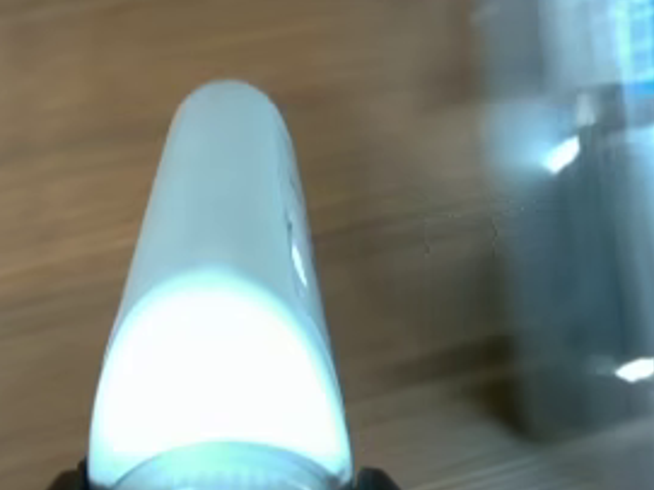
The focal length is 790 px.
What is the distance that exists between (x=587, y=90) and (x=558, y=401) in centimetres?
14.4

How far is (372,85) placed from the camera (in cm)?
33.3

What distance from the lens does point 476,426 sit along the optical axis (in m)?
0.37

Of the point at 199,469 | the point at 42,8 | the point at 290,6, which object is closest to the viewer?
the point at 199,469

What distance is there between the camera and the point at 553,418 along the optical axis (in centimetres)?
38.5

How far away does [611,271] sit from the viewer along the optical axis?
1.269ft

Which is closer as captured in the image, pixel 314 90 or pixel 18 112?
pixel 18 112

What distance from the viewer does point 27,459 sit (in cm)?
30.1

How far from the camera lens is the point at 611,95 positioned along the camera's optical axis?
0.34m

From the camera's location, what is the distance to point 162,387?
3.08 inches

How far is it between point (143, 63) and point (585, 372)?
9.81 inches

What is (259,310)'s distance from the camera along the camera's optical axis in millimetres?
81

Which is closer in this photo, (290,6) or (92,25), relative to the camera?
(92,25)

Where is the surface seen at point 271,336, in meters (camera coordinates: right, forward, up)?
(-0.006, 0.081, -0.009)

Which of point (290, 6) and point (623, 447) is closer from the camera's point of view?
point (290, 6)

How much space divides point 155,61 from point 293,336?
0.24 m

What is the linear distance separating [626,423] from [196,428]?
0.36m

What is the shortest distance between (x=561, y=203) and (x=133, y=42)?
20.4 cm

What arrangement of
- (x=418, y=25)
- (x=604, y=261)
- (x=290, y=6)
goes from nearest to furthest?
(x=290, y=6)
(x=418, y=25)
(x=604, y=261)

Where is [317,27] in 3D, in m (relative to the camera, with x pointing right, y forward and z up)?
(-0.005, 0.322, 0.089)

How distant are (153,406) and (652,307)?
1.087 feet

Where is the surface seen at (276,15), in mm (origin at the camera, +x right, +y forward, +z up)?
(-21, 315, 93)

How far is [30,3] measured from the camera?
0.28 m
